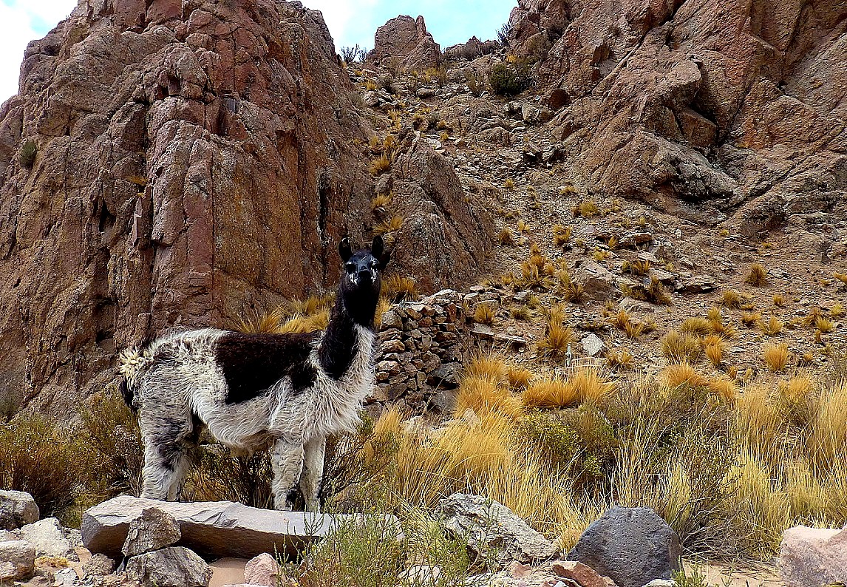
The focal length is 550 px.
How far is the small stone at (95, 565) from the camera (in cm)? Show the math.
Edge pixels: (80, 567), (115, 563)
Physical size ≈ 19.4 cm
Size in the image = √((115 − 80)² + (567 − 563)²) = 35 px
Distance = focal length × physical size / size in the image = 550 × 19.4 / 35 = 304.9 cm
